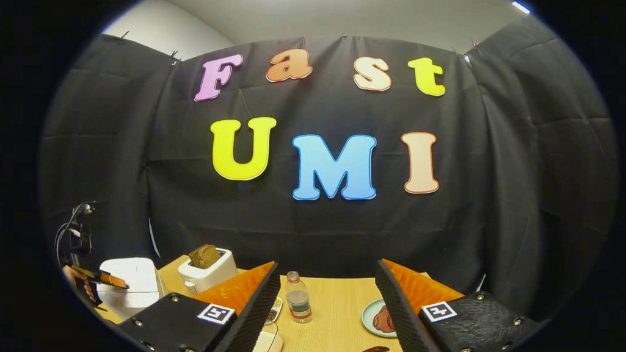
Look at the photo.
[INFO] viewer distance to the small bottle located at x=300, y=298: 0.405 m
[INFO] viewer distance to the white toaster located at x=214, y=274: 0.474 m
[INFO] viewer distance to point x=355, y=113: 0.792 m
